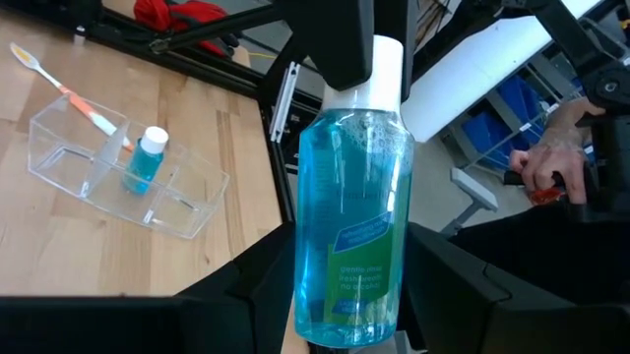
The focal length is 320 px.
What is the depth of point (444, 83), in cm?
291.5
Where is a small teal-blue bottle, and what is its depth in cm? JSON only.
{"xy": [357, 139], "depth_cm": 8.7}
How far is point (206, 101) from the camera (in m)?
0.557
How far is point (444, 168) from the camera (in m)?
3.319
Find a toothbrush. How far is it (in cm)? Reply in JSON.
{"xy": [27, 59], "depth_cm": 39.8}
